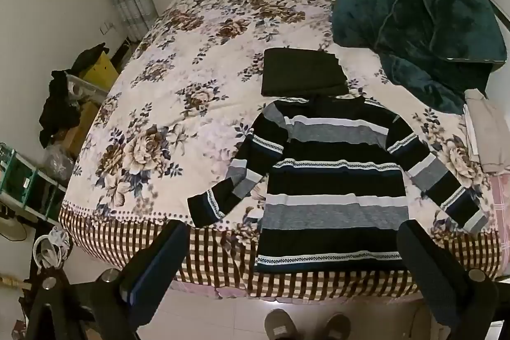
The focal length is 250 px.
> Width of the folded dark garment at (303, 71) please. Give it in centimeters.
~30.7 centimeters
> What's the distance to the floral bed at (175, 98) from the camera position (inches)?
~35.7 inches
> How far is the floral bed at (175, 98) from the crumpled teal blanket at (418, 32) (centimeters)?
~100.2 centimeters
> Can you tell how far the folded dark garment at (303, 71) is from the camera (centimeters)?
~90.5 centimeters
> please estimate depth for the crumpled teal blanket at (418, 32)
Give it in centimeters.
~83.8 centimeters
